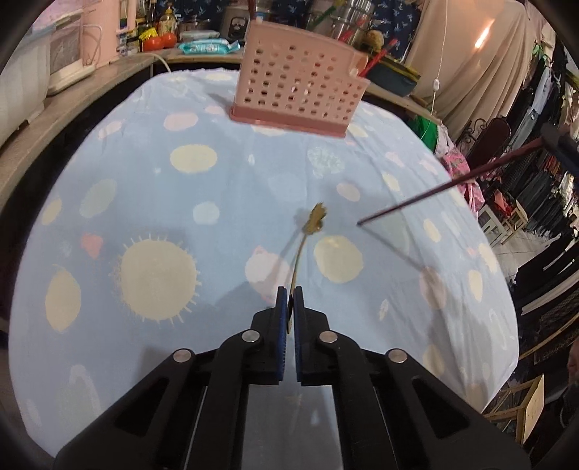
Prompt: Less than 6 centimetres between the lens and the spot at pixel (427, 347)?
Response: no

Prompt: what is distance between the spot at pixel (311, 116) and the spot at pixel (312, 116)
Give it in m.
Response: approximately 0.002 metres

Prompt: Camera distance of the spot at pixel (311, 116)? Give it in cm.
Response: approximately 29.0 centimetres

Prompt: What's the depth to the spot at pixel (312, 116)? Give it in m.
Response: approximately 0.290 metres

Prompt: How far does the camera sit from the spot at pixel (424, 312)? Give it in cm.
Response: approximately 17.6 centimetres

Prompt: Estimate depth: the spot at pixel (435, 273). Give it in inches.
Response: approximately 8.2 inches

